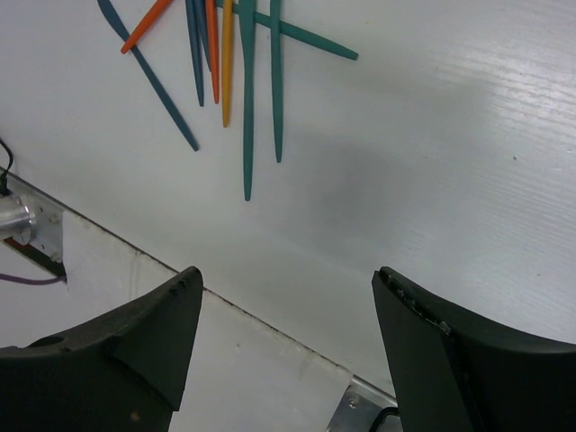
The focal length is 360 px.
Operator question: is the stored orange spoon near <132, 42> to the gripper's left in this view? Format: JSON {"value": true}
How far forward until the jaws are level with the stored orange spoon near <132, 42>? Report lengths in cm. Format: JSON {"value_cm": 25.7}
